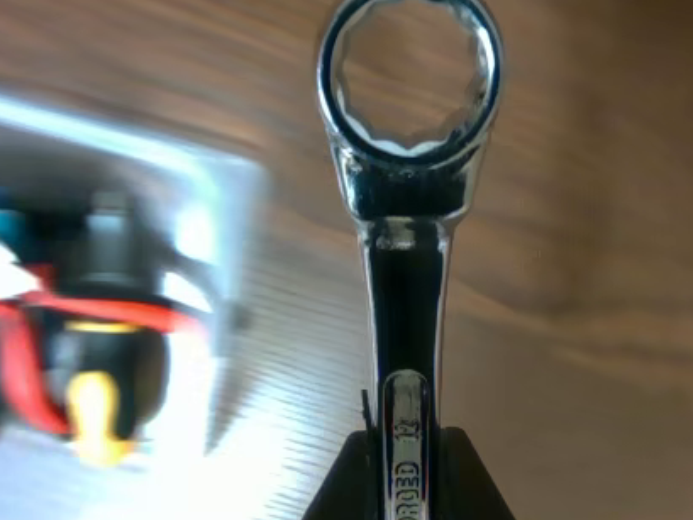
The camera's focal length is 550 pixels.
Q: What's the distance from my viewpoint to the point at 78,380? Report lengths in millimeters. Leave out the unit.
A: 237
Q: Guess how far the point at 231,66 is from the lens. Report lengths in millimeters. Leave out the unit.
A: 232
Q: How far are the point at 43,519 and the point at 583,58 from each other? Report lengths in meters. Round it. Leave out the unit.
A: 0.34
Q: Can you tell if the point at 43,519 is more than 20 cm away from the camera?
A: Yes
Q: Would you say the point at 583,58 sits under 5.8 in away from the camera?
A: No
